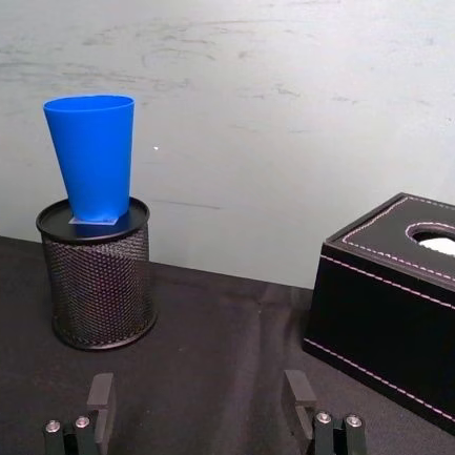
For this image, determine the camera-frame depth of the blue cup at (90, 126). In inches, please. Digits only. 10
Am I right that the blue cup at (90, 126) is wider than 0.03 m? yes
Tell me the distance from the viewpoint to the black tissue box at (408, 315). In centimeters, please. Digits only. 25
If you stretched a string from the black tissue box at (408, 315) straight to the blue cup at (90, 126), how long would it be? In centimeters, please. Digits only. 23
